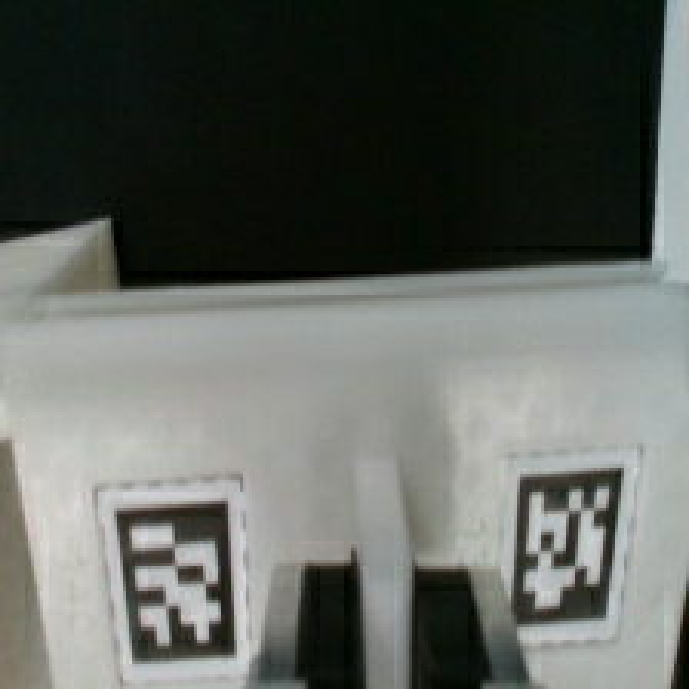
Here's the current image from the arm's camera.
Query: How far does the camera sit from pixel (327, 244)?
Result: About 0.149 meters.
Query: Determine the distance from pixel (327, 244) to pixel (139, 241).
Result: About 0.054 meters.
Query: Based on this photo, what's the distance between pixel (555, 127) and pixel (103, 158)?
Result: About 0.135 meters.
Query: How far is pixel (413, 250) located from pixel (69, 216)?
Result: About 0.100 meters.
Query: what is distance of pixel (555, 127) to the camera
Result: About 0.154 meters.
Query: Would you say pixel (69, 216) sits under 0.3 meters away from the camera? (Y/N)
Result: Y.
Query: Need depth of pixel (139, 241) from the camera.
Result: About 0.140 meters.
